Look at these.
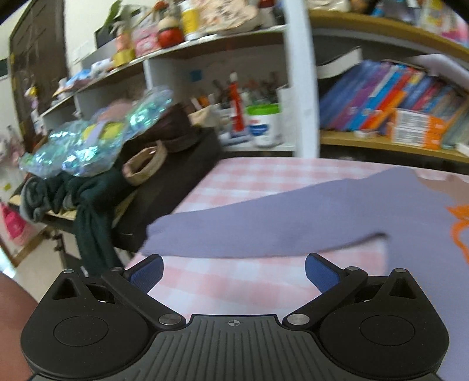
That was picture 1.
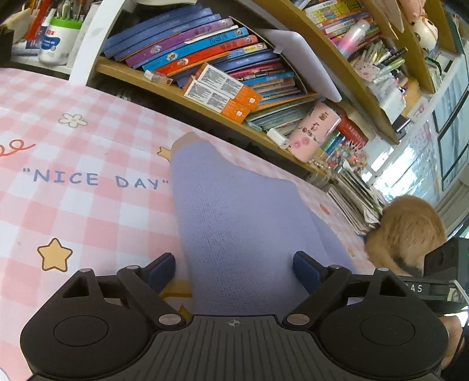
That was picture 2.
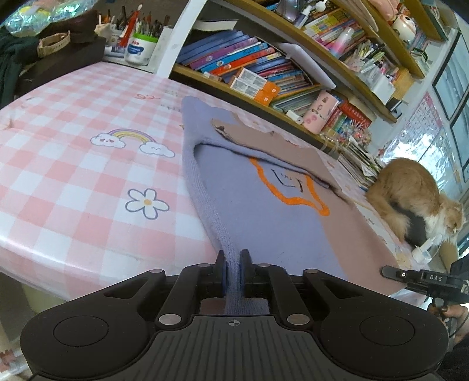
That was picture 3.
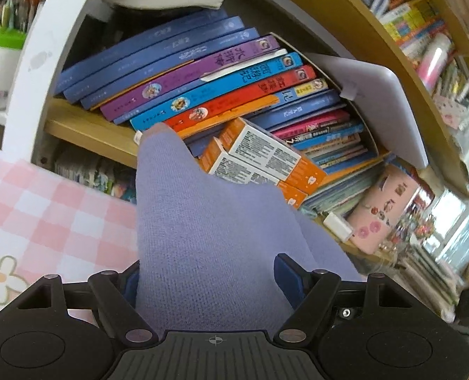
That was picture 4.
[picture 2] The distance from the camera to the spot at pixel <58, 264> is 4 in.
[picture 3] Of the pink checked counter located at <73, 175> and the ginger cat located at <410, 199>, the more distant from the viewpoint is the ginger cat.
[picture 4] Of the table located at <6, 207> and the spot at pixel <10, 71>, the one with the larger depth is the spot at pixel <10, 71>.
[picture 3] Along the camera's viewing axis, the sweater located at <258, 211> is 9 in out.
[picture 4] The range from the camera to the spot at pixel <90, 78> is 10 in.
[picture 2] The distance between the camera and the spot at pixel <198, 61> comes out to 15 in.
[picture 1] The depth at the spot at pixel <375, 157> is 17 in.
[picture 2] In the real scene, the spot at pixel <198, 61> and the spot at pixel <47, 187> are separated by 15 in, point to point.
